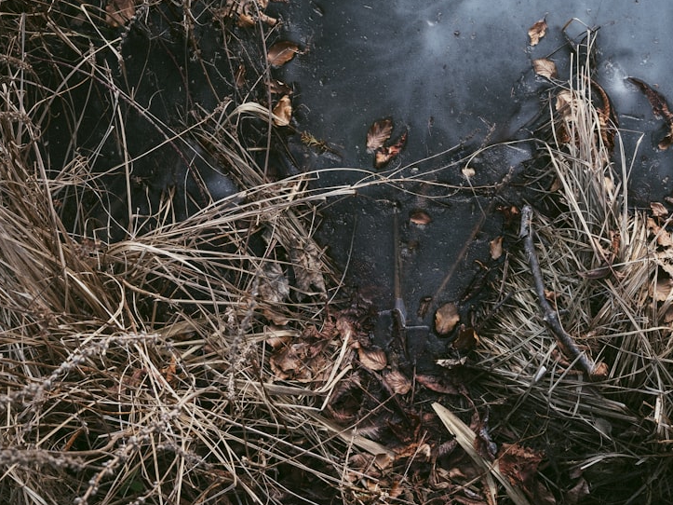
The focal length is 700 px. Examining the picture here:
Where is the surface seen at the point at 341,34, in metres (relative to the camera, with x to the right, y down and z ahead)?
(0.02, -0.77, 2.46)

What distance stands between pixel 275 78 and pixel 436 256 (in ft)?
2.73

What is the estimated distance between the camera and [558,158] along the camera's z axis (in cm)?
228

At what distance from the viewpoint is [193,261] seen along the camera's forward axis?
231 centimetres

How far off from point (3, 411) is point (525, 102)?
1950 millimetres

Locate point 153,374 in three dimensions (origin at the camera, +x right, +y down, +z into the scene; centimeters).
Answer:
(-54, 36, 209)

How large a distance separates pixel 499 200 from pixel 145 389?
1.29 metres

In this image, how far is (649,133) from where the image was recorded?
92.6 inches

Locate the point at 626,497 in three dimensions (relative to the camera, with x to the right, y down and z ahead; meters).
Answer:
(0.95, 0.80, 2.21)

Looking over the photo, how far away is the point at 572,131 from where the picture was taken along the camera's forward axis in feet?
7.38

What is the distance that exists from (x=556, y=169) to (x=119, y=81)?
4.95 ft

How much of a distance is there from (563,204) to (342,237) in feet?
2.48

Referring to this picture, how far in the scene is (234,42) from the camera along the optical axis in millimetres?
2437

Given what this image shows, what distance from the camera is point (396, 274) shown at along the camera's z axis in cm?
237

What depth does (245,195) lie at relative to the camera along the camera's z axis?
2.24 m

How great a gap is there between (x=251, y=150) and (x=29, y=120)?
707mm

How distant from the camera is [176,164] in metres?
2.43

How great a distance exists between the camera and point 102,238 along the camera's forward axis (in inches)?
96.0
